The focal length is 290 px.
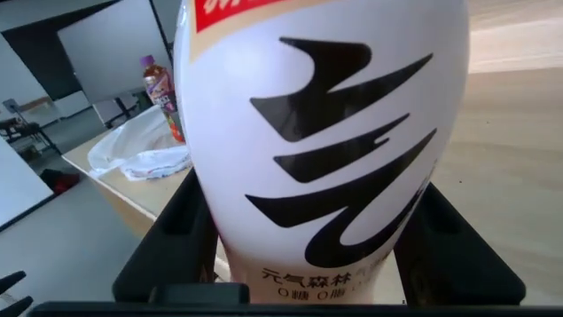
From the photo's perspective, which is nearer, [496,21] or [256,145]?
[256,145]

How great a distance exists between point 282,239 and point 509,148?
388mm

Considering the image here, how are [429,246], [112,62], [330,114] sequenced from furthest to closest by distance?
[112,62] > [429,246] > [330,114]

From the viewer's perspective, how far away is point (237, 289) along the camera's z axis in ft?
0.21

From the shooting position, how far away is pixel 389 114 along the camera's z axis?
0.06 m

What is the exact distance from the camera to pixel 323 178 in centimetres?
6.2

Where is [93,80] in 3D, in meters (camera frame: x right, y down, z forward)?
(-0.818, -0.341, 1.289)

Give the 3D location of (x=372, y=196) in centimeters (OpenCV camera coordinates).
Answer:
(2.1, 0.9, 6.7)

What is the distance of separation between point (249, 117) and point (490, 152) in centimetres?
39.4

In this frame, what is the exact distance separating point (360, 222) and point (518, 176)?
1.108 ft

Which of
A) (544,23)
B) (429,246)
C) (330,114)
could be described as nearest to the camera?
(330,114)

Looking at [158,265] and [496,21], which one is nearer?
[158,265]

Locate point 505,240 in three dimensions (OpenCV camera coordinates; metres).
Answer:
(0.203, 0.074, 0.267)

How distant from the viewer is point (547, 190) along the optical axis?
0.29m

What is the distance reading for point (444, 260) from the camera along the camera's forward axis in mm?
74

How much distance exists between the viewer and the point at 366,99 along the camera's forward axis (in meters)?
0.06

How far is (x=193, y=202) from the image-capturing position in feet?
0.31

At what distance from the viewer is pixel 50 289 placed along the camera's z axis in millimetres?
1756

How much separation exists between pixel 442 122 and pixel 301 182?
3.3 centimetres

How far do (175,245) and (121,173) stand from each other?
75.0cm

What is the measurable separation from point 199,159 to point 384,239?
52 millimetres

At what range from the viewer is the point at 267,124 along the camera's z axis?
0.189 ft

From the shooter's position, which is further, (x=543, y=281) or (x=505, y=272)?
(x=543, y=281)
